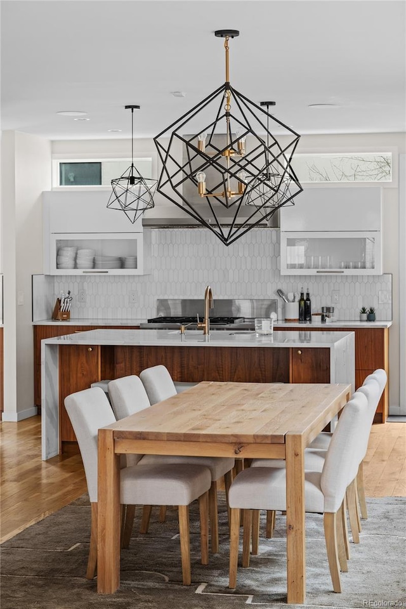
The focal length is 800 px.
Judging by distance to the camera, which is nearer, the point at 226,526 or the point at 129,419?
the point at 129,419

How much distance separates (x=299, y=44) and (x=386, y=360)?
3.69 meters

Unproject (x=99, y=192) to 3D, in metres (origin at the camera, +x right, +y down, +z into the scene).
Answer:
(-1.06, -1.15, 8.17)

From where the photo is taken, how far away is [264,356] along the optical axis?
5.97 metres

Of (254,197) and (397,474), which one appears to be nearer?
(397,474)

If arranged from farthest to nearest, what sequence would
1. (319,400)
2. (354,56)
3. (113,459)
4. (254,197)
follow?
(254,197), (354,56), (319,400), (113,459)

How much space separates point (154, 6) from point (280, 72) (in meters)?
1.59

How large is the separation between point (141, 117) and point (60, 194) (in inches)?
59.9

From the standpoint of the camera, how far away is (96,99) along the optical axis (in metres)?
6.27

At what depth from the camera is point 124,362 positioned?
6250 mm

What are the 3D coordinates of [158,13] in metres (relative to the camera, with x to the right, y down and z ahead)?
(-0.23, -1.51, 4.14)

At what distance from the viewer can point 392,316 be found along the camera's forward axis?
7.95 meters

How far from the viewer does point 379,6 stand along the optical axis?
13.2 feet

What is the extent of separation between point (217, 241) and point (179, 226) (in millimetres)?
556

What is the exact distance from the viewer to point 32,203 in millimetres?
8070

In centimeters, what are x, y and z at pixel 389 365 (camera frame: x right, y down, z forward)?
(185, 60, 790)

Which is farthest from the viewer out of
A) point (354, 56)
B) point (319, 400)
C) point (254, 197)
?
point (254, 197)

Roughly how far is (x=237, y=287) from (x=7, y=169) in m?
2.58

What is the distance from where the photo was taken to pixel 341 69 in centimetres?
532

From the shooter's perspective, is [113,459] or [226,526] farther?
[226,526]

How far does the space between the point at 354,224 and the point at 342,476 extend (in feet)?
15.4

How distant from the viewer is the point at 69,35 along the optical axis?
453cm

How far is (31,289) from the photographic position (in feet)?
26.3
